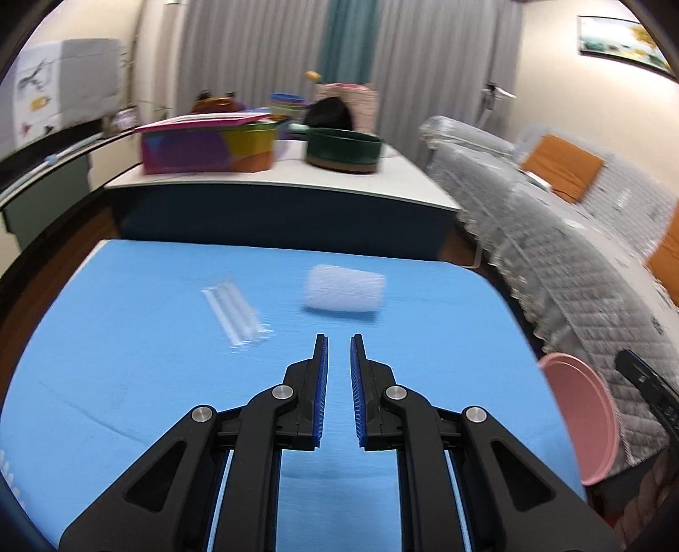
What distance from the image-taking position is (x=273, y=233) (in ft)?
1.208

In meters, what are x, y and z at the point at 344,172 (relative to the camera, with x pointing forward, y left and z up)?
(0.404, -0.007, 0.170)

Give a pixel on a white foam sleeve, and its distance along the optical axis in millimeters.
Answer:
(344,288), 282 millimeters

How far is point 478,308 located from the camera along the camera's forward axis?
335 millimetres

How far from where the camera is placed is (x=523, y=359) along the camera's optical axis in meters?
0.268

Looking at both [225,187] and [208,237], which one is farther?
[208,237]

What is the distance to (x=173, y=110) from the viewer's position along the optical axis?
1.355 meters

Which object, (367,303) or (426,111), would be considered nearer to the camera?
(367,303)

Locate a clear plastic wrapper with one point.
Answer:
[235, 311]

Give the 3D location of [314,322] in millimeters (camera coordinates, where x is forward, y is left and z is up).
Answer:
(280, 27, -49)

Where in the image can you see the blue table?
(127,404)

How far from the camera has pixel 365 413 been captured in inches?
2.89

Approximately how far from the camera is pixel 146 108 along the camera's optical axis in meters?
1.109

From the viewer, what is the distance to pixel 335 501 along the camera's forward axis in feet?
0.459

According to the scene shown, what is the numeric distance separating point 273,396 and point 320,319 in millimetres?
210

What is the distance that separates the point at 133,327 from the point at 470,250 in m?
1.308

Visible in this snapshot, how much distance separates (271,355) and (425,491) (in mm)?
217

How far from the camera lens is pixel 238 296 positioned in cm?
29.1

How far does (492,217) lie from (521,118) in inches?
60.61

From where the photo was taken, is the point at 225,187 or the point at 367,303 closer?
the point at 367,303
